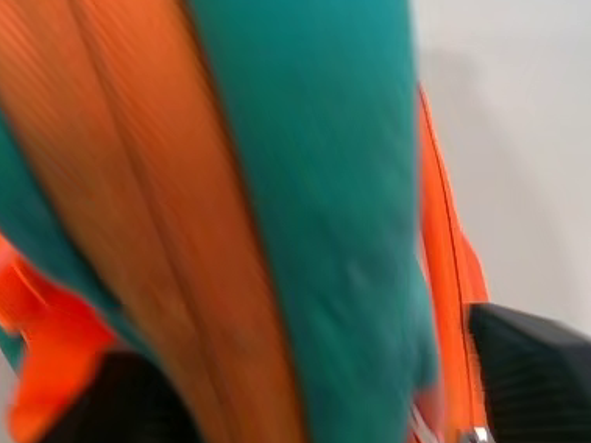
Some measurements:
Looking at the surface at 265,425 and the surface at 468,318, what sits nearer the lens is the surface at 265,425.
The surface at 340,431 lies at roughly 7 centimetres from the camera.
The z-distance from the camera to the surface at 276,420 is 7 centimetres.
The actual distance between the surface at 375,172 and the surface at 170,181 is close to 2 centimetres.
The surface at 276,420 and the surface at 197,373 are 1 centimetre apart.
